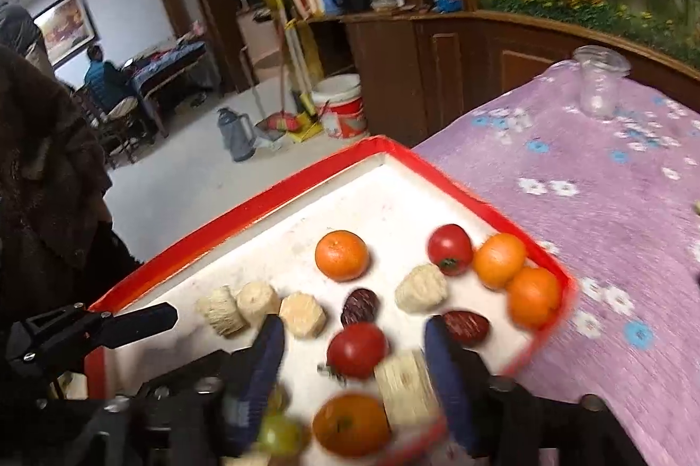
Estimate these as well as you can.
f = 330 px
Operator: How far from the tray at pixel 374,190 is the purple flowered cloth at pixel 607,195?
[A] 39.5 inches
[B] 8.6 inches
[C] 18.5 inches
[D] 84.8 inches
Robot: B
Operator: Would a 2 inches slot accommodate the red cherry tomato at pixel 360,345 widthwise?
[A] Yes
[B] No
Robot: A
Operator: Estimate the camera's range to the tray at pixel 374,190.
[A] 10.7 inches
[B] 5.6 inches
Robot: A
Operator: ok so the purple flowered cloth at pixel 607,195 and the red cherry tomato at pixel 360,345, which one is further away from the camera in this shot
[A] the red cherry tomato
[B] the purple flowered cloth
Robot: B
